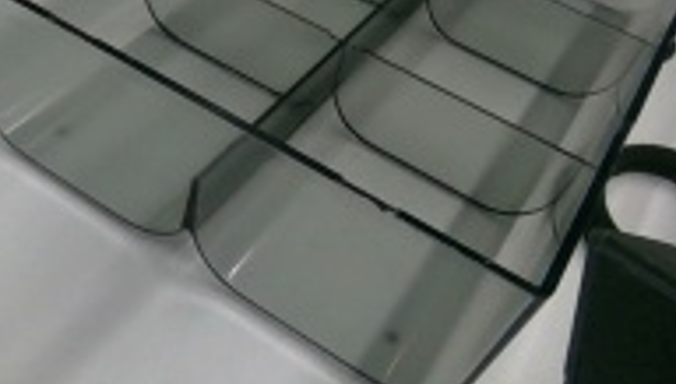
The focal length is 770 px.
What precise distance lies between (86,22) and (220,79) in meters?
0.04

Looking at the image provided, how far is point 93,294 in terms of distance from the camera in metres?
0.15

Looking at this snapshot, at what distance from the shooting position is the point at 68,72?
14.1 cm

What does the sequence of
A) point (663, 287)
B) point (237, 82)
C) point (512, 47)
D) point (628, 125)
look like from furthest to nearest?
point (512, 47)
point (237, 82)
point (628, 125)
point (663, 287)

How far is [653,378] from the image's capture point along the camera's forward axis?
8.8cm

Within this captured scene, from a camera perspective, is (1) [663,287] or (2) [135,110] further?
(2) [135,110]

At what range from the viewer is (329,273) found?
0.461ft

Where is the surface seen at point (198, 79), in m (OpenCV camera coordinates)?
(-0.038, -0.030, 0.203)

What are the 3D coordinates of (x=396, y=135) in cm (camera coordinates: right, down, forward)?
(1.4, -1.5, 20.7)

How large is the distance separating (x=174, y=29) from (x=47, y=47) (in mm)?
70

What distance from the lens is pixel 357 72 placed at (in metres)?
0.21

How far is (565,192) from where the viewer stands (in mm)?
208

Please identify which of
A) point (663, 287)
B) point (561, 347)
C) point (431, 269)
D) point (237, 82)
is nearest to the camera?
point (663, 287)

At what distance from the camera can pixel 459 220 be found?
19.3cm

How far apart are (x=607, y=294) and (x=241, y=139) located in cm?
6.2

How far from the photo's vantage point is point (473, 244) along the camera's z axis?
18.9cm

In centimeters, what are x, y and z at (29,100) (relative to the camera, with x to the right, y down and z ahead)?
(-6.4, -1.9, 15.2)

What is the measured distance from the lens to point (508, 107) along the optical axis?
0.753 feet

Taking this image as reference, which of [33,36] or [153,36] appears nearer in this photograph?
[33,36]

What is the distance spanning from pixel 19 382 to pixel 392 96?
12.6cm

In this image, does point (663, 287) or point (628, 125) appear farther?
point (628, 125)

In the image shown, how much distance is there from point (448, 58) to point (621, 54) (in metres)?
0.05

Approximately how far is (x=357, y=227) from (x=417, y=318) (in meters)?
0.02
